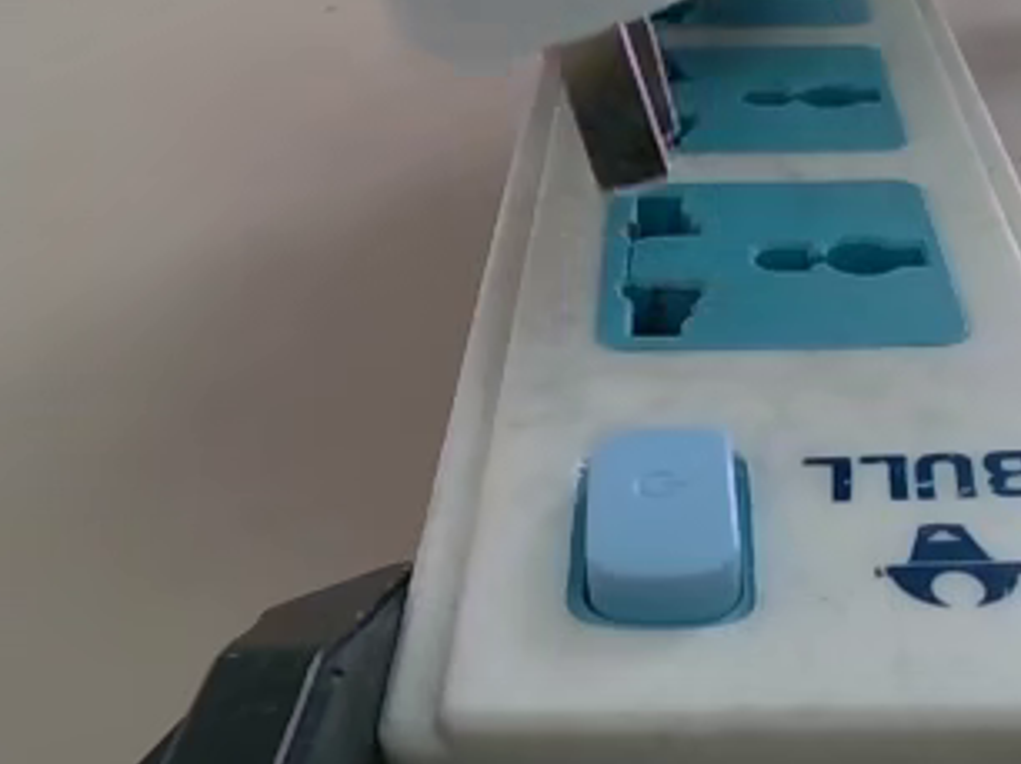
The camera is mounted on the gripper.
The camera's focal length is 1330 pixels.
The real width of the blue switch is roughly one centimetre.
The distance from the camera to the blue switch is nine centimetres.
